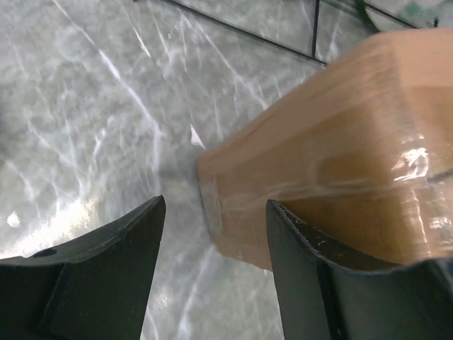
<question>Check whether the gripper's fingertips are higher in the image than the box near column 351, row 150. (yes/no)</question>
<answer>no</answer>
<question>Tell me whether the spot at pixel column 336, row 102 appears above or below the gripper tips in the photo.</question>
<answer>above</answer>
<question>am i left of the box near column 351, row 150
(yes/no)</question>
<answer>yes</answer>
